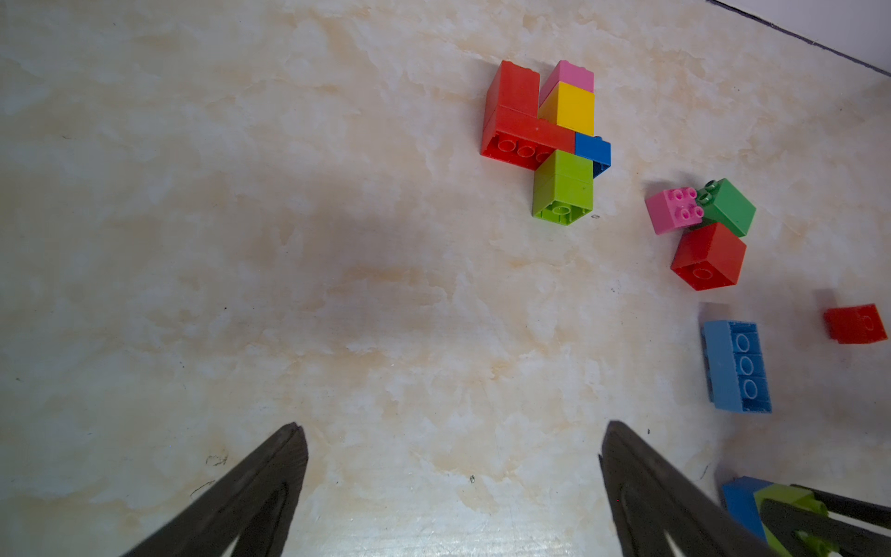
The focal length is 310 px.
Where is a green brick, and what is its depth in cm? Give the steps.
Location: (731, 207)
Edges: (697, 197), (754, 214)
Apparent size = sqrt((754 - 697)**2 + (214 - 197)**2) = 59 px
Physical size ~ 5.1 cm
Depth = focal length * physical size / apparent size = 310 * 5.1 / 59 = 26.8 cm
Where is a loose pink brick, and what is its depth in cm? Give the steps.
Location: (673, 212)
Edges: (668, 190), (681, 228)
Apparent size = sqrt((681 - 668)**2 + (228 - 190)**2) = 40 px
Physical size ~ 3.2 cm
Depth = focal length * physical size / apparent size = 310 * 3.2 / 40 = 24.8 cm
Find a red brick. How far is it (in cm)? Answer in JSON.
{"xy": [708, 255], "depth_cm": 24.5}
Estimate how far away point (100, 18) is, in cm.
19.5
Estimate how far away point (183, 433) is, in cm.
16.2
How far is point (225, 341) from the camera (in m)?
0.176
